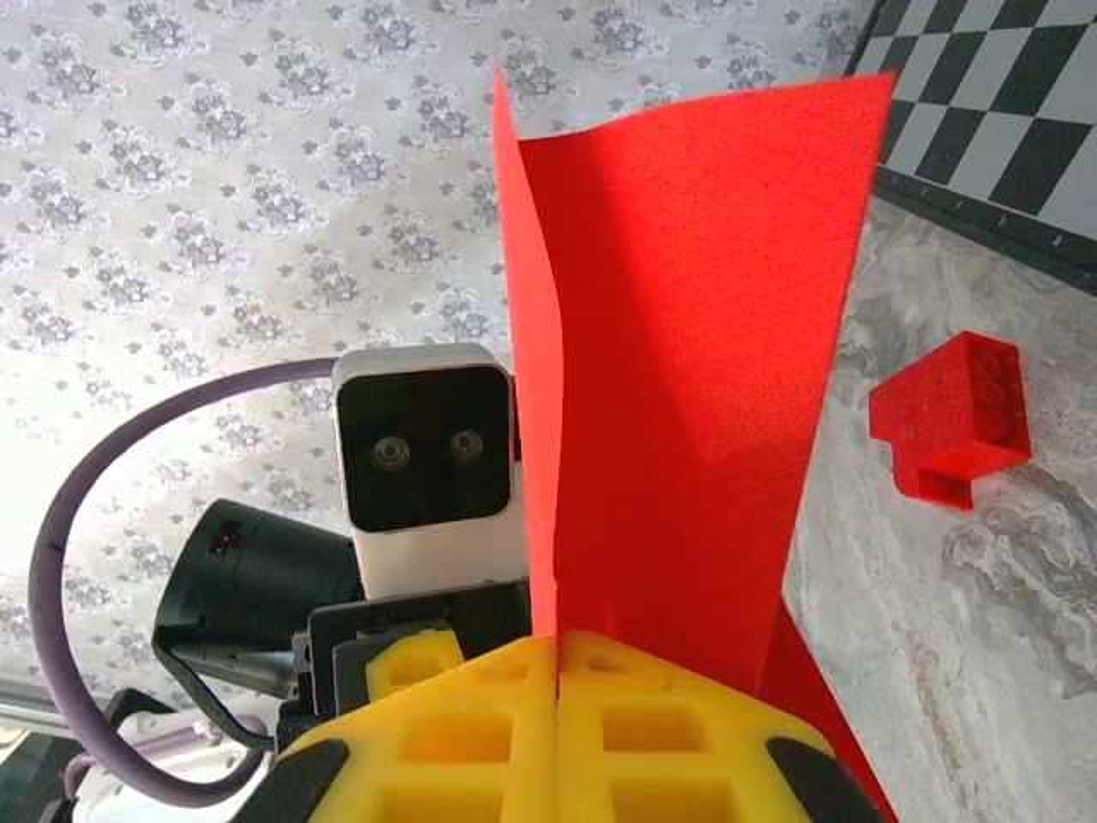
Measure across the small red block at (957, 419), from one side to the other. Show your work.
Physical span ≈ 7.1 cm
Edges: (919, 358), (991, 472)
Apparent span = √((991 - 919)² + (472 - 358)²) = 135 px
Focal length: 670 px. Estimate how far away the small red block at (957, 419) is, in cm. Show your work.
Depth = focal length · physical span / apparent span = 670 · 7.1 / 135 = 35.2 cm
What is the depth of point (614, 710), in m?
0.071
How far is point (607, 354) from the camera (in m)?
0.089
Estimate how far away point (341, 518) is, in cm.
63.5
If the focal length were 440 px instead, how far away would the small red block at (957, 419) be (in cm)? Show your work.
Depth = focal length · physical span / apparent span = 440 · 7.1 / 135 = 23.1 cm
